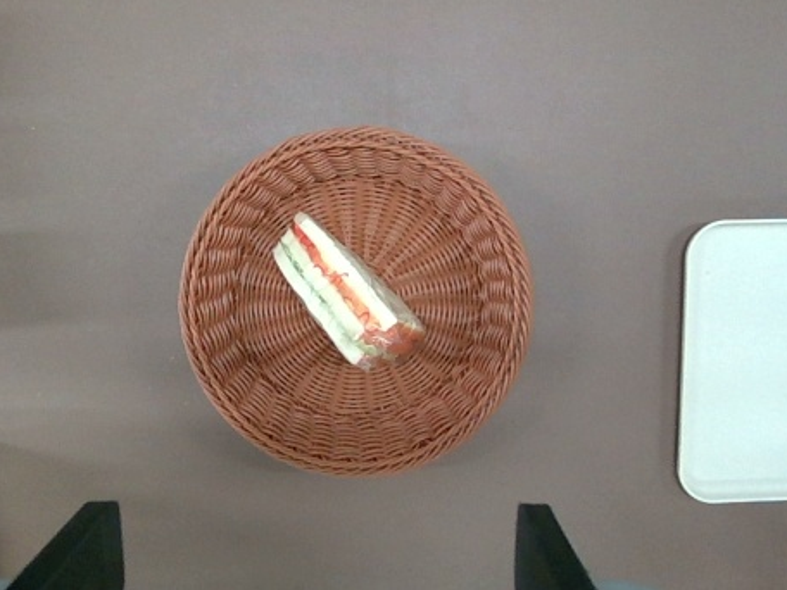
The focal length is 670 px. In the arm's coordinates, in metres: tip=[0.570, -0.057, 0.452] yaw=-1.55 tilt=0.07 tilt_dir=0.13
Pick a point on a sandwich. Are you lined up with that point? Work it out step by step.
Sandwich: pixel (344, 295)
Spot straight below the gripper: (358, 326)
Gap right in the image: about -0.012 m
Gap up in the image: about 0.021 m
Image right, in the arm's axes = (cos(yaw), sin(yaw)) = (cos(-1.55), sin(-1.55)) = (0.021, -1.000)
Image up, in the arm's axes = (-sin(yaw), cos(yaw)) = (1.000, 0.021)
Move = gap right * image right + gap up * image up = -0.012 * (0.021, -1.000) + 0.021 * (1.000, 0.021) = (0.021, 0.012) m
Target = tip + move = (0.570, -0.057) + (0.021, 0.012) = (0.591, -0.045) m
Distance to move = sqrt(0.021^2 + 0.012^2) = 0.024 m
Lined up (within 0.02 m)? 0.024 >= 0.02, so no
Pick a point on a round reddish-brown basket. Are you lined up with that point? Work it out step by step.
Round reddish-brown basket: pixel (233, 376)
Spot straight below the gripper: (358, 326)
Gap right in the image: about -0.113 m
Gap up in the image: about -0.056 m
Image right, in the arm's axes = (cos(yaw), sin(yaw)) = (cos(-1.55), sin(-1.55)) = (0.021, -1.000)
Image up, in the arm's axes = (-sin(yaw), cos(yaw)) = (1.000, 0.021)
Move = gap right * image right + gap up * image up = -0.113 * (0.021, -1.000) + (-0.056) * (1.000, 0.021) = (-0.058, 0.112) m
Target = tip + move = (0.570, -0.057) + (-0.058, 0.112) = (0.512, 0.055) m
Distance to move = sqrt((-0.058)^2 + 0.112^2) = 0.126 m
Lined up (within 0.02 m)? 0.126 >= 0.02, so no
